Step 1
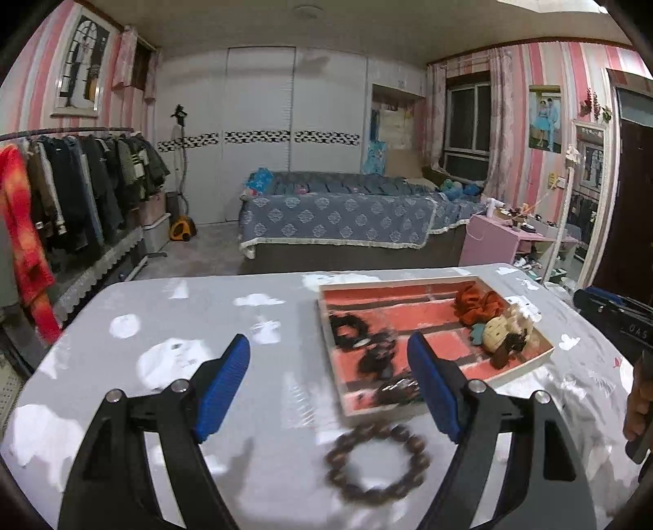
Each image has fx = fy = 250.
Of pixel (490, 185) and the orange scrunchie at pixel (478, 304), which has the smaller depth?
the orange scrunchie at pixel (478, 304)
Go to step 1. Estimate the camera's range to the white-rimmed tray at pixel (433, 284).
0.45 m
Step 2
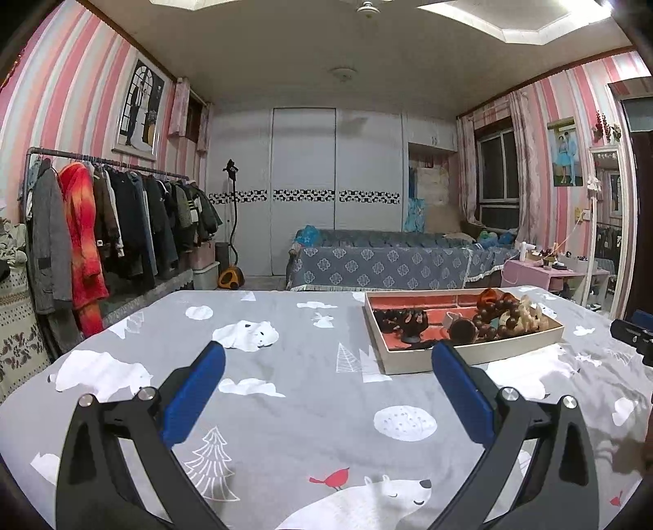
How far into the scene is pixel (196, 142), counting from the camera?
2.96 m
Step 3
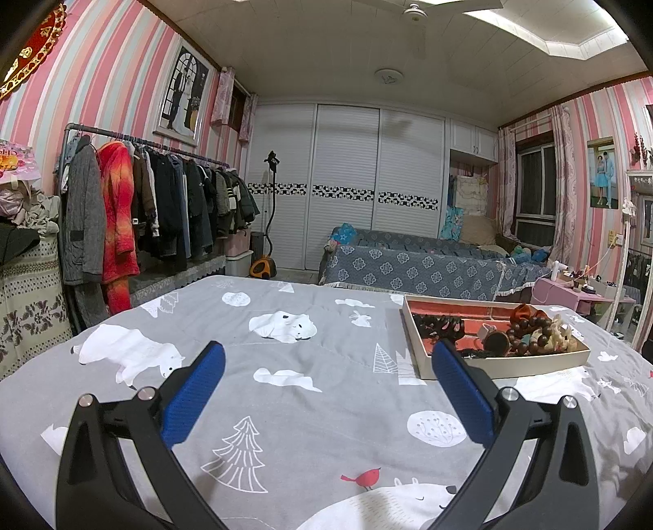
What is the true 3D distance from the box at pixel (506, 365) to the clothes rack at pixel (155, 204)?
1.62 m
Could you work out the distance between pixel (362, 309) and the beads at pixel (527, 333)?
0.34 m
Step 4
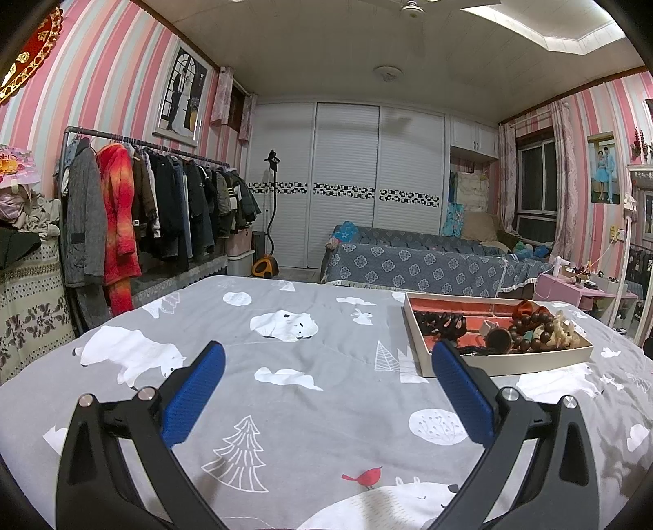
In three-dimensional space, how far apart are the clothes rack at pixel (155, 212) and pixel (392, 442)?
1.50 m
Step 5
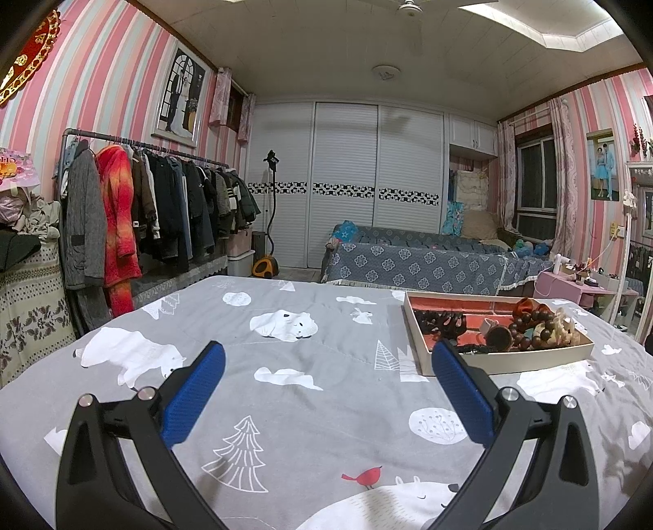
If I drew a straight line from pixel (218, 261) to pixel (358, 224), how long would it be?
2.01 m
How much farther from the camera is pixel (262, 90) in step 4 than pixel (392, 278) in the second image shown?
1.33 m
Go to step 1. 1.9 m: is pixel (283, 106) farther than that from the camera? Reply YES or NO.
YES
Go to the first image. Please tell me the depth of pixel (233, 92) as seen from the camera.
2.54 m
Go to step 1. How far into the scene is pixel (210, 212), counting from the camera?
3.16 m
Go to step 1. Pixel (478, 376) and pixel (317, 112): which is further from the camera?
pixel (317, 112)
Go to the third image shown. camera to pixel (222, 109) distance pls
2.27 m
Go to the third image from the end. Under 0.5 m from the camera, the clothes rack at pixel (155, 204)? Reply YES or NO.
NO
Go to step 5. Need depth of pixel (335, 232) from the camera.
2.87 m
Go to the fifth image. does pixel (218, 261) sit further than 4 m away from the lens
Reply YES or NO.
NO
